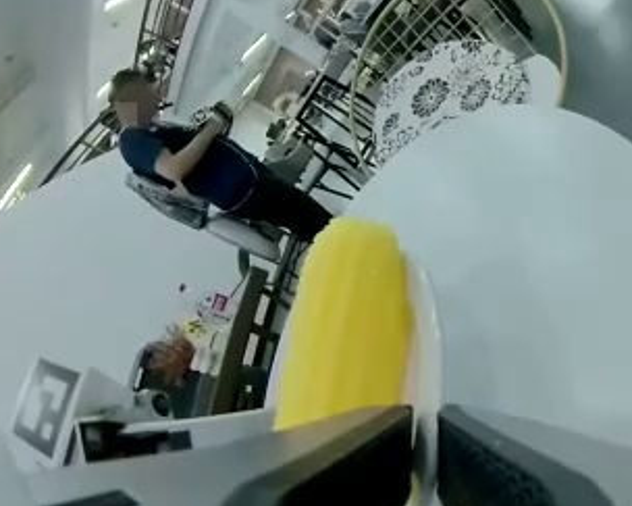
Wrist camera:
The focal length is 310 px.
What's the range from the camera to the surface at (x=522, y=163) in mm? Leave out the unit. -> 165
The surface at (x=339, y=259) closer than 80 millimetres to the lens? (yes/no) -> no
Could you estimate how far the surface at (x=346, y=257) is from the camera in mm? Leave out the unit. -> 138
